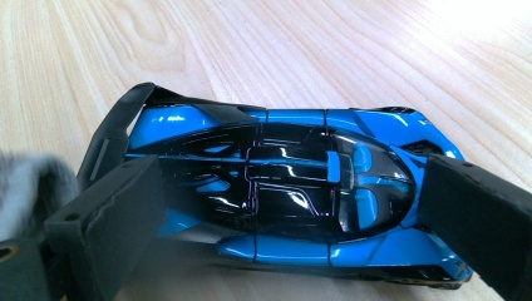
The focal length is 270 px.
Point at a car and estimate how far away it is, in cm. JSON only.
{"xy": [301, 178], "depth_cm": 9.1}
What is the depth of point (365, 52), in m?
0.164
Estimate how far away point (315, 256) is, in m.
0.089
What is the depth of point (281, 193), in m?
0.090
